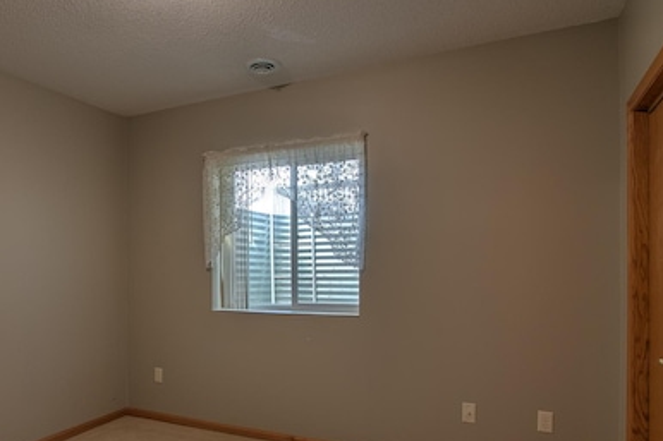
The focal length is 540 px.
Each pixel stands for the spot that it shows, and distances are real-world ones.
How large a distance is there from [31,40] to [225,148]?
4.68ft

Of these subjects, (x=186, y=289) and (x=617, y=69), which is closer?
(x=617, y=69)

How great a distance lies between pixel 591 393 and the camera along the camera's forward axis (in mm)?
2899

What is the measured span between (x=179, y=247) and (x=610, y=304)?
2699mm

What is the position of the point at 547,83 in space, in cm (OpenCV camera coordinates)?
(109, -70, 308)

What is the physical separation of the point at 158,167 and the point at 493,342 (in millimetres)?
2618

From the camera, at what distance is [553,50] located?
308 centimetres

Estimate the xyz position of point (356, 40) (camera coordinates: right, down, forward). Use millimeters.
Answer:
(109, -944, 3003)

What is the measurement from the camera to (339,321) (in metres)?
3.40

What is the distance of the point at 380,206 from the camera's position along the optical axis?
335cm

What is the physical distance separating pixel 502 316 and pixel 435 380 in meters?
0.52

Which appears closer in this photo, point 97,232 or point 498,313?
point 498,313

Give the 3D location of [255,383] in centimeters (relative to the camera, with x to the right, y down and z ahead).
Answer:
(-53, 113, 358)

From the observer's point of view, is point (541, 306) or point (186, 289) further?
point (186, 289)

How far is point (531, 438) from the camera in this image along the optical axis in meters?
2.97

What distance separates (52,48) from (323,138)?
5.44 feet

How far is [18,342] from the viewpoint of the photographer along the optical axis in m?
3.05

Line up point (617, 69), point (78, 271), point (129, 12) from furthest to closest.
1. point (78, 271)
2. point (617, 69)
3. point (129, 12)

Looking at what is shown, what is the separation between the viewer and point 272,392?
11.6 ft

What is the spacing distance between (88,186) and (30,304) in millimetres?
967

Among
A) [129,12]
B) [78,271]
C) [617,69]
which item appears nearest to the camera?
[129,12]

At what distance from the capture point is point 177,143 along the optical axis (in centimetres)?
396

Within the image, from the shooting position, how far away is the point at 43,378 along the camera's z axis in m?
3.22
